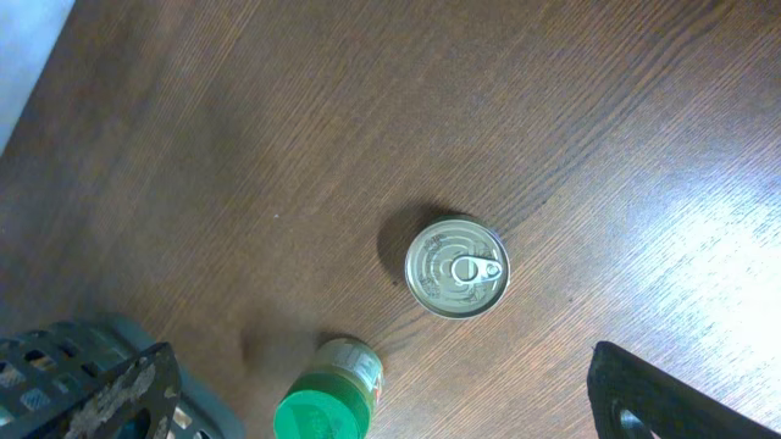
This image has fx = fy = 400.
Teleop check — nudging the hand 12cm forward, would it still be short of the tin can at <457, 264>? Yes.
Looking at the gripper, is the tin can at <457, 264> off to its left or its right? The tin can at <457, 264>? right.
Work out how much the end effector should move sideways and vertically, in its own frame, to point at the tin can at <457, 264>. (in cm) You'd move 5.0cm right and 8.1cm down.
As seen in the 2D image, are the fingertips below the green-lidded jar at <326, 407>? No.
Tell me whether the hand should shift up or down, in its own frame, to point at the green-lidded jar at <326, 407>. Shift down.
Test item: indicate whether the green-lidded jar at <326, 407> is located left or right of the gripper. Left, judging by the image.
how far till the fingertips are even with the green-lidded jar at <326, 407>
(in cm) About 12.2cm along the axis.
